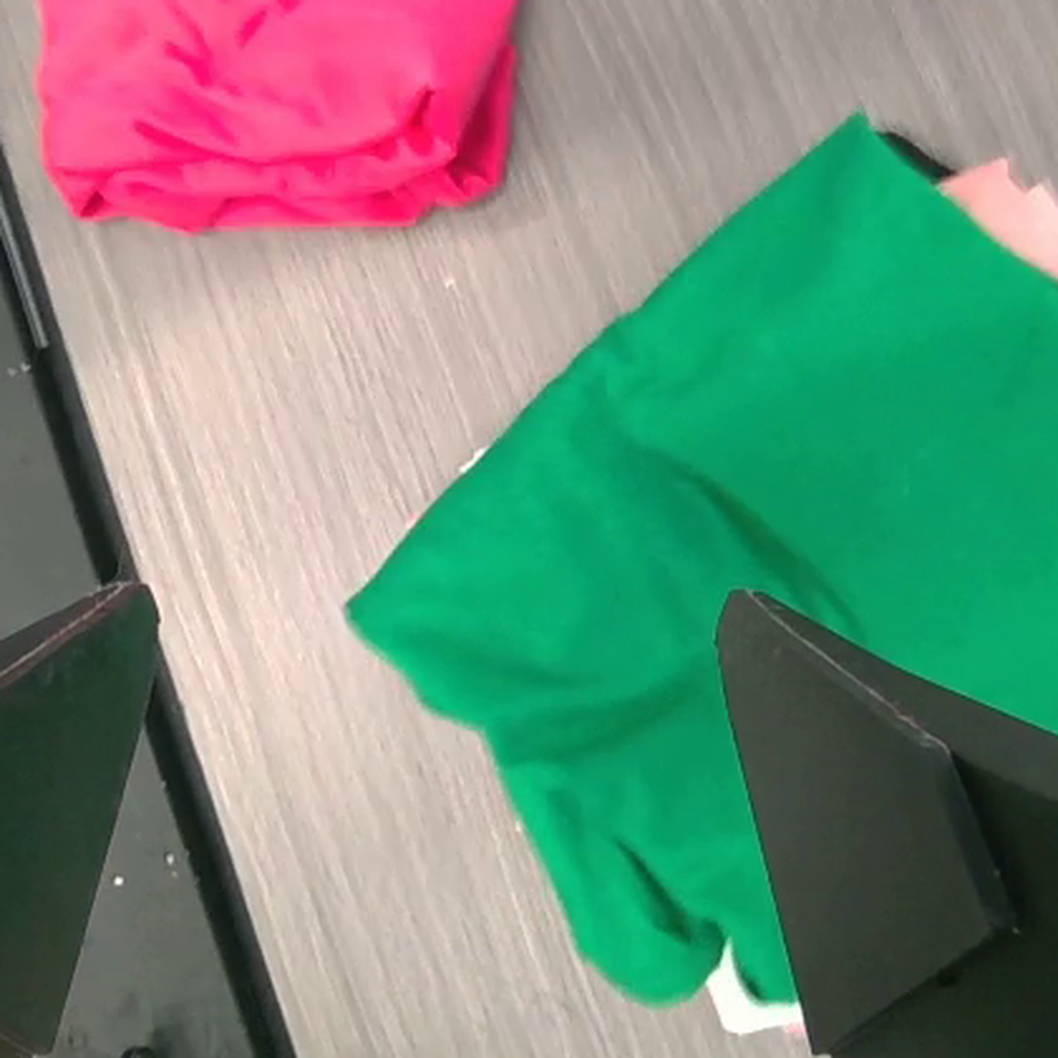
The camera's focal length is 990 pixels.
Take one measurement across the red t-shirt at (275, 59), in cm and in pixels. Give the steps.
Real size ~ 20.1 cm
Edges: (39, 59), (512, 59)
Size in the image = 512 - 39 = 473 px
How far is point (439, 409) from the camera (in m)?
0.413
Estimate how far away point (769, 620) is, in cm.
12.8
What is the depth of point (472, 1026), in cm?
41.1
